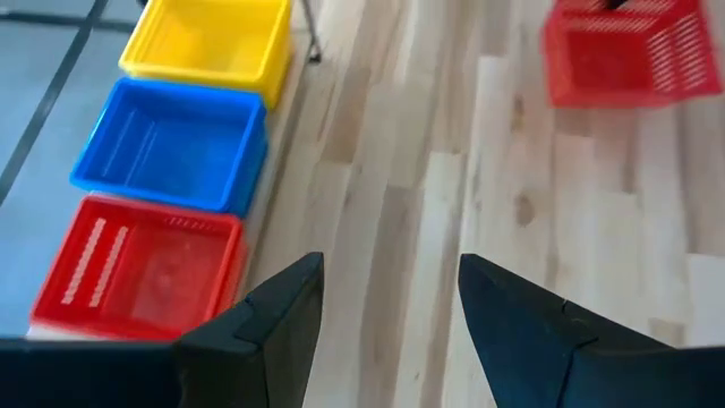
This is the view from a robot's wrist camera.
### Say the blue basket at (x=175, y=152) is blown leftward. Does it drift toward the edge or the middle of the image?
The edge.

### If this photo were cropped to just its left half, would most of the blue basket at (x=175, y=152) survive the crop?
Yes.

